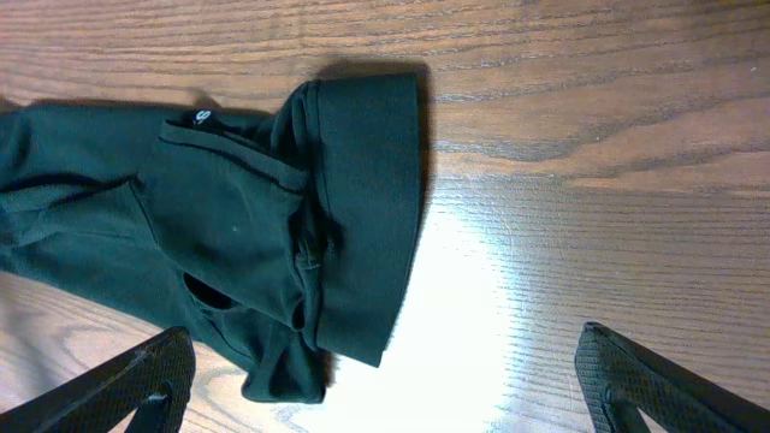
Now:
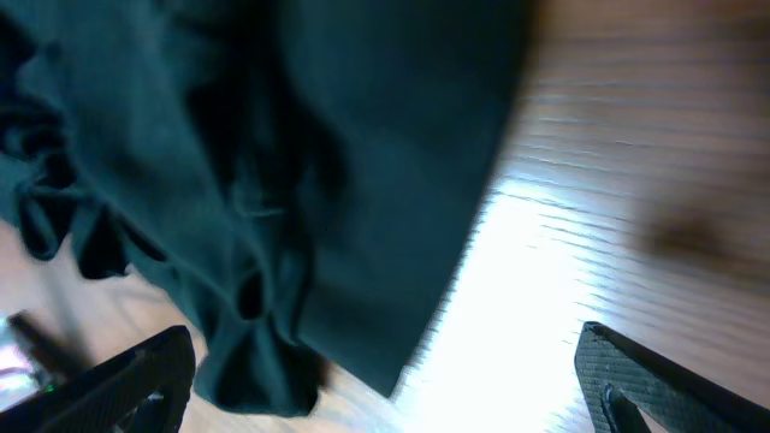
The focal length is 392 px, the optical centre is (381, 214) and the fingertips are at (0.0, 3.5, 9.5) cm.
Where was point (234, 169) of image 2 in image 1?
[298, 246]
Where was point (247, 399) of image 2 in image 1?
[286, 390]
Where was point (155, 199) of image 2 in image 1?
[230, 270]
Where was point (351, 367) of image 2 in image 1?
[351, 353]
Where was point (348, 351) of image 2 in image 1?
[349, 343]
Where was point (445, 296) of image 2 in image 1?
[401, 302]
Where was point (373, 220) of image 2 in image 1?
[360, 266]
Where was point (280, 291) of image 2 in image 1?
[313, 311]
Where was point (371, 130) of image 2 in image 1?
[358, 222]
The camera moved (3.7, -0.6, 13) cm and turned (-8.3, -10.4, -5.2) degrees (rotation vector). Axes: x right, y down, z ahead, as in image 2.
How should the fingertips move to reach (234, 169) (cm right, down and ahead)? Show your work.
Match in image 1: (298, 246)
Lens distortion: small
Corrected for the turn = (298, 246) rotated by (8.3, 10.4, 5.2) degrees = (370, 185)
Shift in x = 370 − 234 = 136 px
Pixels from centre = 370 − 381 = -11 px
Depth = (focal length × move right − pixels from centre × move ahead) / shift = (392 × 3.7 − (-11) × 13) / 136 = (1450.4 − (-143)) / 136 = 1593.4 / 136 = 11.7 cm
Right of the camera = (x − centre x) × depth / focal length = (234 − 381) × 11.7 / 392 = -4.4 cm
Down from the camera = (y − centre y) × depth / focal length = (169 − 214) × 11.7 / 392 = -1.3 cm
Offset = (right, down, depth) − fingertips = (-4.4, -1.3, 11.7) − (0.0, 3.5, 9.5) = (-4.4, -4.8, 2.2) cm
Between the fingers? no
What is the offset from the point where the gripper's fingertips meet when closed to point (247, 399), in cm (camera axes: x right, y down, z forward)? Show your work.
Match in image 1: (286, 390)
Lens distortion: small
Corrected for the turn = (286, 390) rotated by (8.3, 10.4, 5.2) degrees = (350, 316)
Shift in x = 350 − 247 = 103 px
Pixels from centre = 350 − 381 = -31 px
Depth = (focal length × move right − pixels from centre × move ahead) / shift = (392 × 3.7 − (-31) × 13) / 103 = (1450.4 − (-403)) / 103 = 1853.4 / 103 = 18.0 cm
Right of the camera = (x − centre x) × depth / focal length = (247 − 381) × 18.0 / 392 = -6.2 cm
Down from the camera = (y − centre y) × depth / focal length = (399 − 214) × 18.0 / 392 = 8.5 cm
Offset = (right, down, depth) − fingertips = (-6.2, 8.5, 18.0) − (0.0, 3.5, 9.5) = (-6.2, 5.0, 8.5) cm
Between the fingers? no
